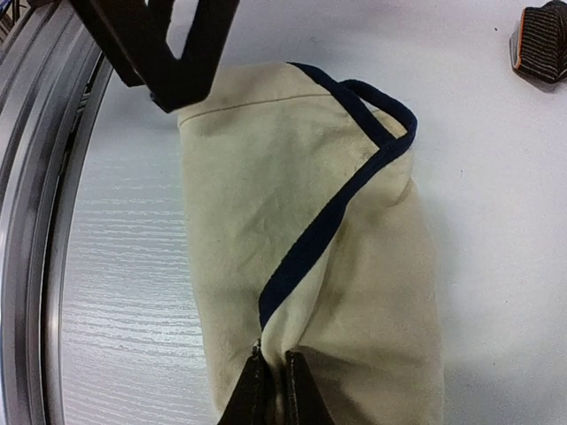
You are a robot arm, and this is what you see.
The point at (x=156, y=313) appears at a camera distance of 4.2 inches.
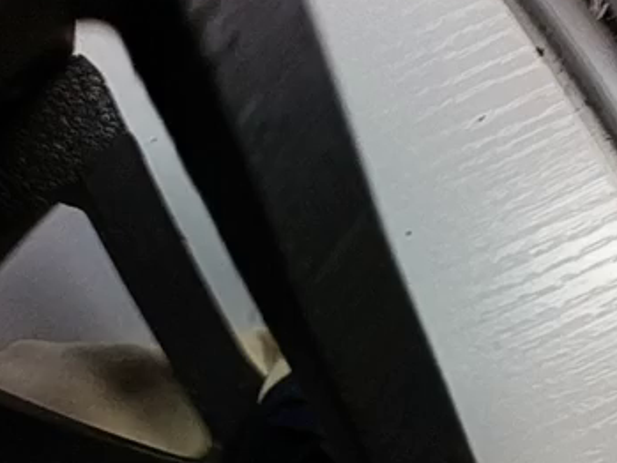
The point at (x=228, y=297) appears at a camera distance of 4.5 inches.
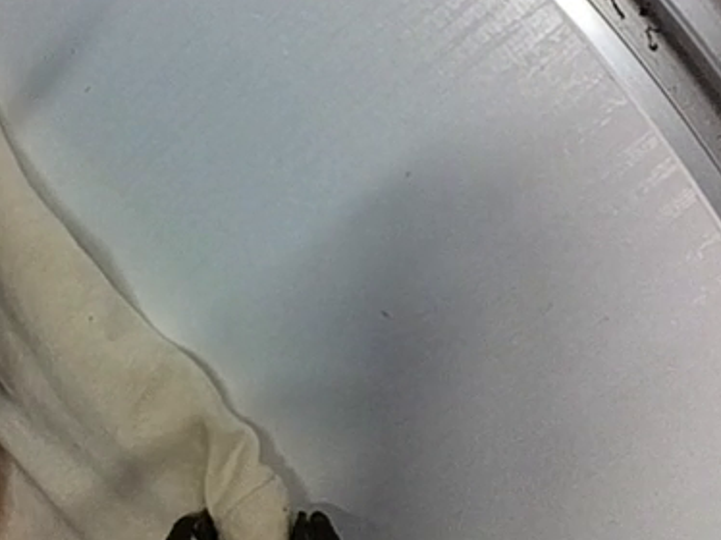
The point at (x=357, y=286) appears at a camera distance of 3.5 inches.
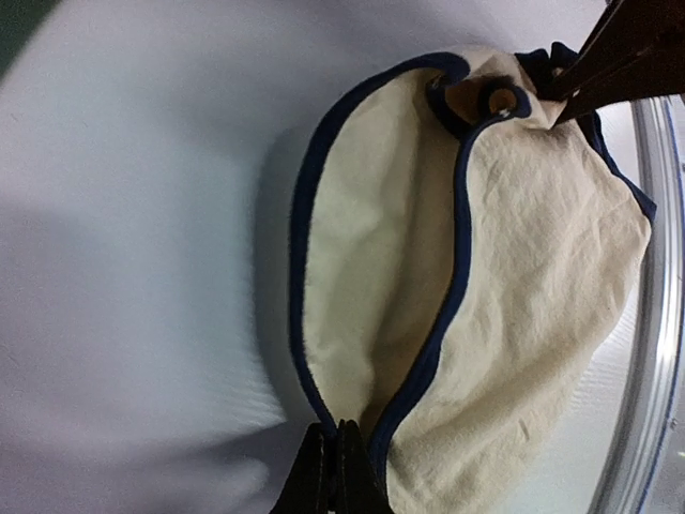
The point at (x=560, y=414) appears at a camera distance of 5.6 inches.
